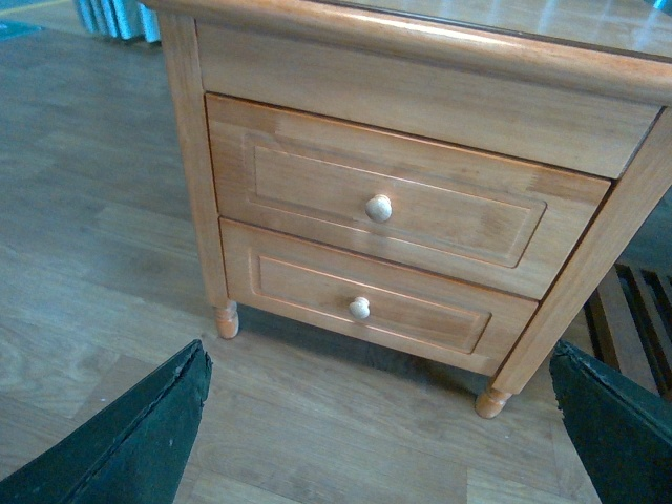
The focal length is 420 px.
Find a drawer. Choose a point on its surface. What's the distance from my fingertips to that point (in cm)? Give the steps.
Where the fingertips would meet: pixel (369, 351), depth ≈ 10.0 cm
Drawer: pixel (486, 219), depth ≈ 39.2 cm
Forward = object depth - fingertip depth = 39.2 - 10.0 = 29.2 cm
Right of the fingertips ≈ 13.3 cm
Down from the fingertips ≈ -5.7 cm
Total distance = √(forward² + right² + down²) = √(29.2² + 13.3² + (-5.7)²) = 32.6 cm
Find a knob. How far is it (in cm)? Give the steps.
Pixel: (379, 207)
Edges: (378, 194), (378, 222)
Apparent size = 222 - 194 = 28 px
True size ≈ 2.6 cm
Distance = focal length × true size / apparent size = 420 × 2.6 / 28 = 39.0 cm
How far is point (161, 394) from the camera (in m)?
0.08
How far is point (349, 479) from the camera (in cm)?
53.2
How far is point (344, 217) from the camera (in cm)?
43.8
